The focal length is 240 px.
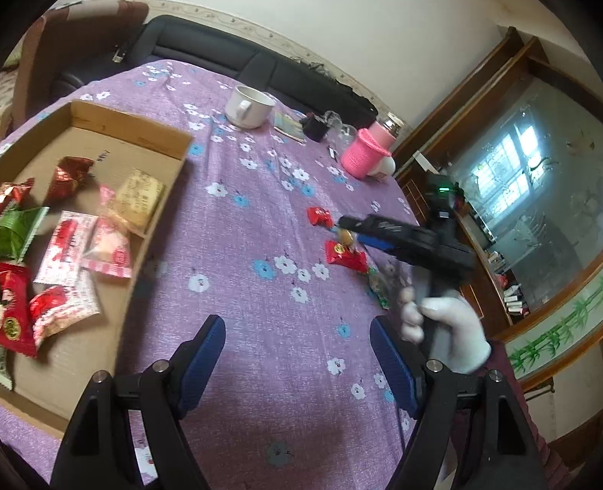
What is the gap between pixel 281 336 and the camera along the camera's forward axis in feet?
0.642

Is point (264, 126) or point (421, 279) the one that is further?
point (264, 126)

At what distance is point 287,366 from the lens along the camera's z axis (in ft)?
0.587

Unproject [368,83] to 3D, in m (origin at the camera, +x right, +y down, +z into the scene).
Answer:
(0.494, -1.202, 1.391)

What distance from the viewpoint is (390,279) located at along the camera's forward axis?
36.3 cm

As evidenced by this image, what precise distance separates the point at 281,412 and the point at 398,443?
0.156 meters

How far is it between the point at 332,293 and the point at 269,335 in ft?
0.335

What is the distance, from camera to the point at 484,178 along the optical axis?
2.065m

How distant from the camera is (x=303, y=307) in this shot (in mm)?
230

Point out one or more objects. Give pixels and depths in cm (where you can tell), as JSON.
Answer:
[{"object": "shallow cardboard tray", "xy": [129, 131], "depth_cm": 20.1}, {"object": "white mug", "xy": [249, 108], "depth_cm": 34.6}, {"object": "wooden cabinet", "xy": [472, 287]}]

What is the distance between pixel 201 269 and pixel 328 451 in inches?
7.66

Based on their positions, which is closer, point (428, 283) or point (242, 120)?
point (428, 283)

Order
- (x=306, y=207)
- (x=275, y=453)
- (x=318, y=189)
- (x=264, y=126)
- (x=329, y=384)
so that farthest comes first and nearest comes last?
(x=264, y=126)
(x=318, y=189)
(x=306, y=207)
(x=329, y=384)
(x=275, y=453)

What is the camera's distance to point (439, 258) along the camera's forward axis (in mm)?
199

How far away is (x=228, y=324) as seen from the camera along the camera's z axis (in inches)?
6.86

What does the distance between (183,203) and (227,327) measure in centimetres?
13.2

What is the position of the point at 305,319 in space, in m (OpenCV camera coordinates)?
(0.004, 0.073, 0.222)

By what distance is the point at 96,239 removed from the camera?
121mm
